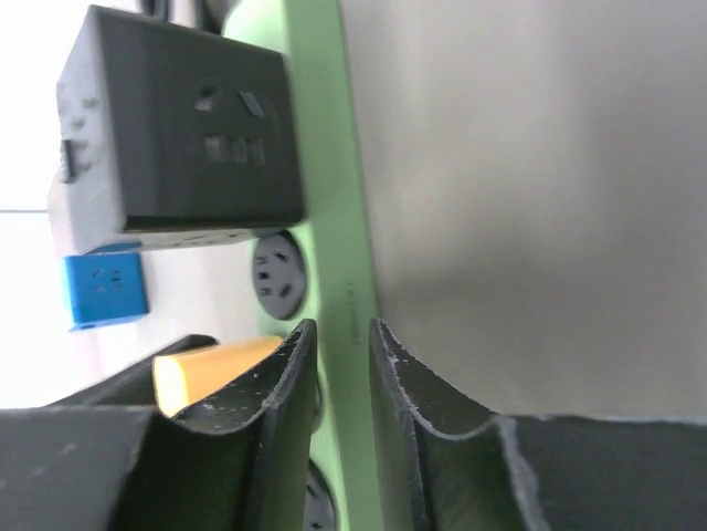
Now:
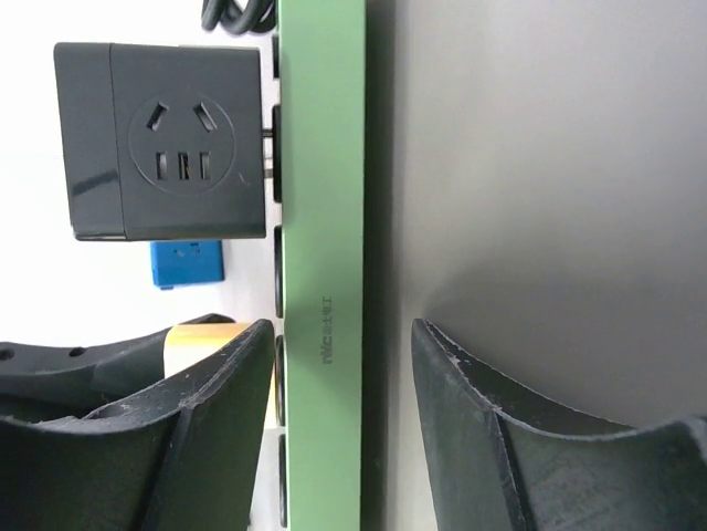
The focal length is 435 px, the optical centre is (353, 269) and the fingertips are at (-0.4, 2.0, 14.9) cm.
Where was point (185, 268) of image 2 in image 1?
[108, 302]
